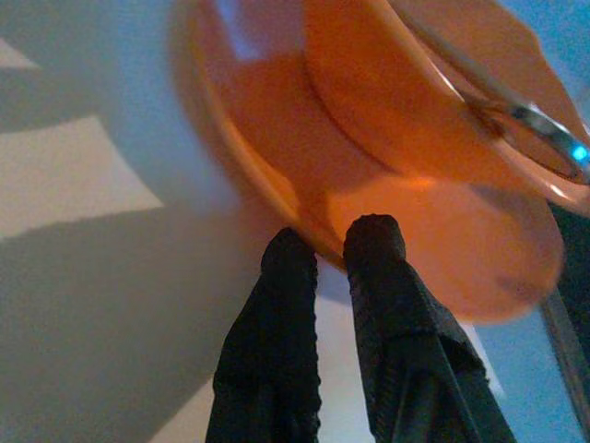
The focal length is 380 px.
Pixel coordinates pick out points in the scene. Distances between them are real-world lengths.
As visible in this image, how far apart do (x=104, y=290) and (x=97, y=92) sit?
54 mm

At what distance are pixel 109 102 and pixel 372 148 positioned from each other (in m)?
0.09

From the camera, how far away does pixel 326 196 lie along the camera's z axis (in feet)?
0.41

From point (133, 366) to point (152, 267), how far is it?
0.075ft

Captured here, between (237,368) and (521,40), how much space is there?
0.20m

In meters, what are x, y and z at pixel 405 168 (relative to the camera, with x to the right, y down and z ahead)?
(0.039, -0.020, 0.139)

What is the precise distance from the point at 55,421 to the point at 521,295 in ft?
0.52

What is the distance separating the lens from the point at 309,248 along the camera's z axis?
0.09 m

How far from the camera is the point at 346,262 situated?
3.51 inches

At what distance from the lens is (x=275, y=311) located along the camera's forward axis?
2.74 inches

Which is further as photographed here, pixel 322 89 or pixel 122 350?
pixel 322 89

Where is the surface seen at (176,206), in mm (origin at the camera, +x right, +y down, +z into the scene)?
(-33, -4, 98)

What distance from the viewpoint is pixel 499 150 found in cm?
8.2

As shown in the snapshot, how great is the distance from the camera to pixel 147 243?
92mm

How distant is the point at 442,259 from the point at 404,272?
0.253 feet

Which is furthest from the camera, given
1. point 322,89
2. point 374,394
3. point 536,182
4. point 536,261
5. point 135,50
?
point 536,261

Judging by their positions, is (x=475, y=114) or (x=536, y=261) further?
(x=536, y=261)

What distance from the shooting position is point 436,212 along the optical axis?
15.7 cm

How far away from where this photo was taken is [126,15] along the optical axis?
0.11 metres

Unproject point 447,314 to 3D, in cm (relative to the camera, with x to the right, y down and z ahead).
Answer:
(2.7, 1.7, 6.7)

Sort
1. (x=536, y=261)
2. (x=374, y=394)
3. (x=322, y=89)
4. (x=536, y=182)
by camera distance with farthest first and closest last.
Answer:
(x=536, y=261) > (x=322, y=89) > (x=536, y=182) > (x=374, y=394)

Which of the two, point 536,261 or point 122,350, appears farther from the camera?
point 536,261

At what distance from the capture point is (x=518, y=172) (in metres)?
0.08
